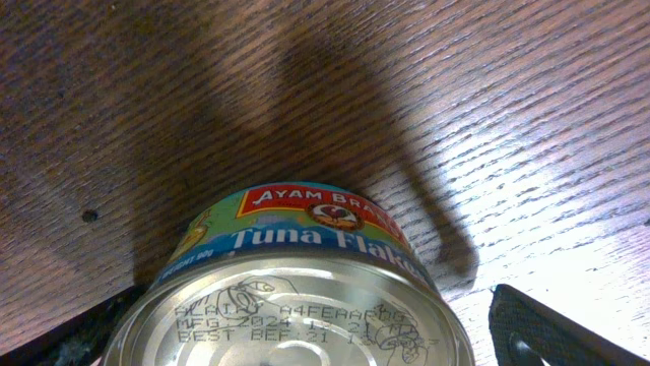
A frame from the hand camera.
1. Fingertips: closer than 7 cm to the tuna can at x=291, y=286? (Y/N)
Y
